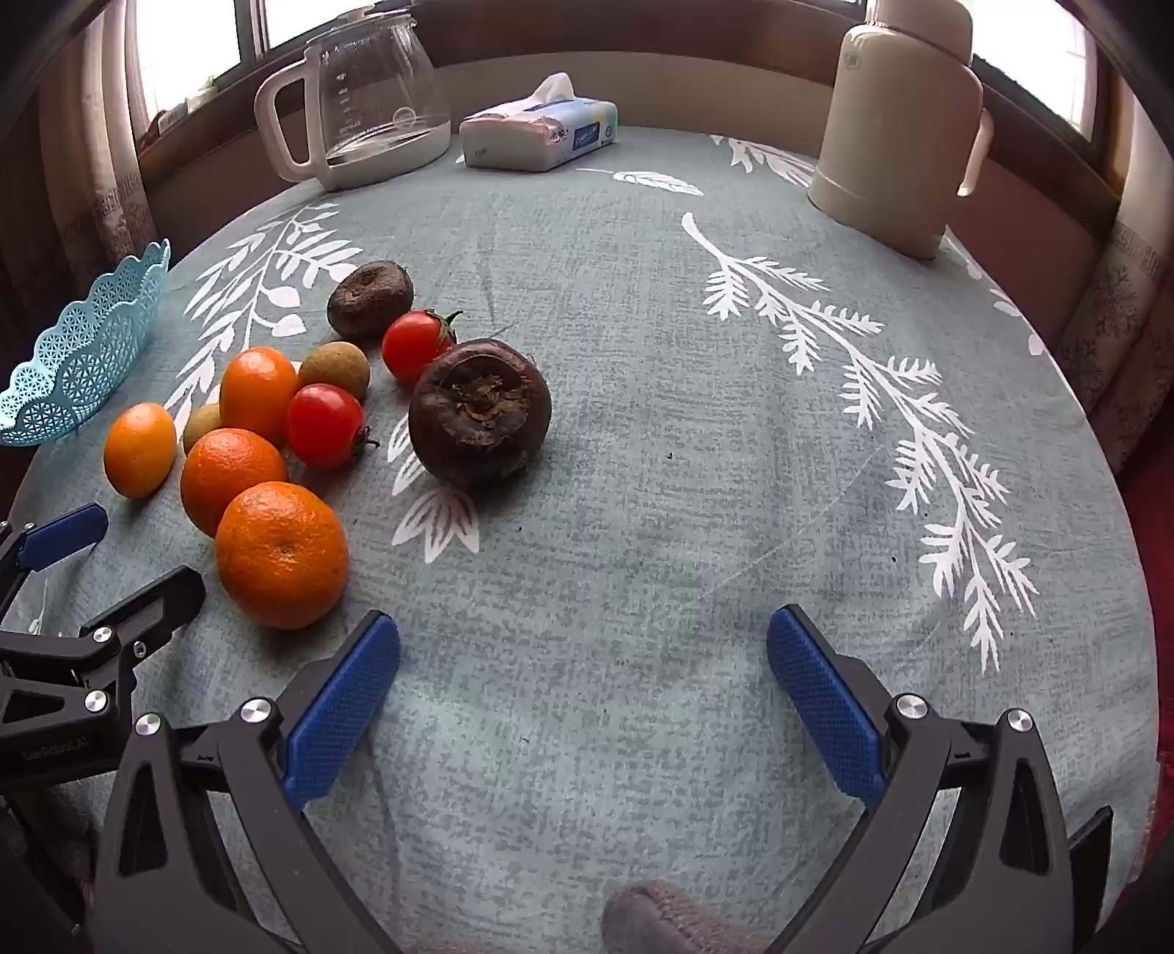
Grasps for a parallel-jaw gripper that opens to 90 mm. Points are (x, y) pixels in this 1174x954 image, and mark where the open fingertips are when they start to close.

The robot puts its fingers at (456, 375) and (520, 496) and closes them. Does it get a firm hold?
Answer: Yes

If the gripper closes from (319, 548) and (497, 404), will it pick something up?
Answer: No

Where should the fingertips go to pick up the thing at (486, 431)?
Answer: [[380, 489], [552, 363]]

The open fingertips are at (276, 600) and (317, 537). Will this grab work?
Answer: No

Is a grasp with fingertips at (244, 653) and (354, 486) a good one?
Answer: Yes

